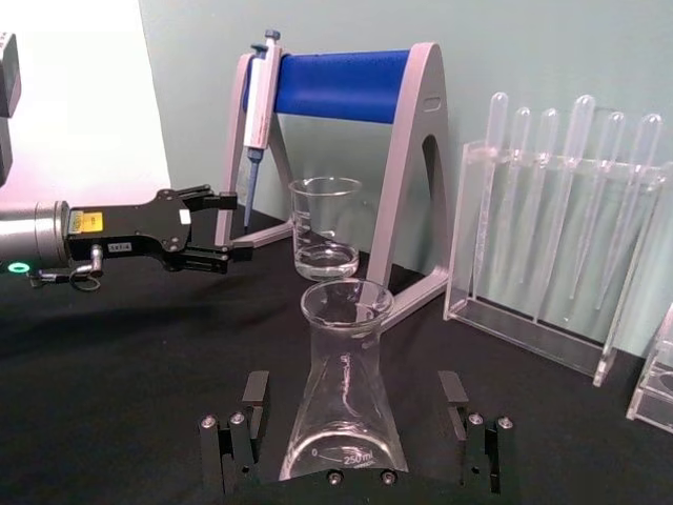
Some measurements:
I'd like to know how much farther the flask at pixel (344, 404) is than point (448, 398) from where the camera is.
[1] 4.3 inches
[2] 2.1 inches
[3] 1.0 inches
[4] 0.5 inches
[2] 2.1 inches
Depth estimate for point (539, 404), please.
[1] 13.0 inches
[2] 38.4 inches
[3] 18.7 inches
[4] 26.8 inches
[1] 13.0 inches
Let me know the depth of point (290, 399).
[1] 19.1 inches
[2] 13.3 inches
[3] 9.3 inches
[2] 13.3 inches
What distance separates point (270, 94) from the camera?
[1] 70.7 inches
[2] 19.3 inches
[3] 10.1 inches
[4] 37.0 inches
[2] 19.3 inches
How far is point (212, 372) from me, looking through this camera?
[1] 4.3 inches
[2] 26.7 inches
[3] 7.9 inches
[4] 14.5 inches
[4] 14.5 inches
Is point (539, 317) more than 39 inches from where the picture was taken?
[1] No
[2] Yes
[1] No
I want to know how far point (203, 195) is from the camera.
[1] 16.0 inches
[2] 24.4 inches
[1] 16.0 inches
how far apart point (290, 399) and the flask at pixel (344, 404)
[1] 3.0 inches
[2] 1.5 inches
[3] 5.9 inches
[3] 5.9 inches
